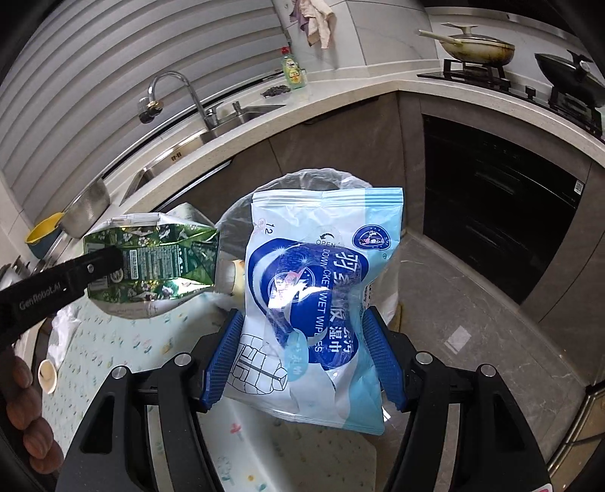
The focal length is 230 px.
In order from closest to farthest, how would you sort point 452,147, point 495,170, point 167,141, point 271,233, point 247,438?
point 271,233 → point 247,438 → point 495,170 → point 452,147 → point 167,141

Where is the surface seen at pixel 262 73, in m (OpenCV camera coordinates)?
(-0.209, -0.905, 0.902)

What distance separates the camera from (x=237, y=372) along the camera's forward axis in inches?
3.79

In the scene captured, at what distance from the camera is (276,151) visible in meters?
0.58

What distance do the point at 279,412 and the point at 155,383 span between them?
57 mm

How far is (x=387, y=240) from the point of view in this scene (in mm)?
113

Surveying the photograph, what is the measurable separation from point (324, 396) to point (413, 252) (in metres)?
1.14

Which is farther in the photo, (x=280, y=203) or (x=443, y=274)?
(x=443, y=274)

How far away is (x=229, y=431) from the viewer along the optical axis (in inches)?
5.67

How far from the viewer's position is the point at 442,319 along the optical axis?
0.82 m

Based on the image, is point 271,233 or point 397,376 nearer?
point 397,376

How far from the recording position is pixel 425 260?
102.5 cm

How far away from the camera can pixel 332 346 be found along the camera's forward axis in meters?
0.09

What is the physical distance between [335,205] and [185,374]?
10.7 cm

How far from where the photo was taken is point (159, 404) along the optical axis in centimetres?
4.9

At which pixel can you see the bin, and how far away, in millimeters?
(313,181), 366 millimeters

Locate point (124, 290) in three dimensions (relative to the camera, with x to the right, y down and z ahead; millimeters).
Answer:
(-134, 27, 137)

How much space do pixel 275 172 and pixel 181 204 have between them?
0.869ft
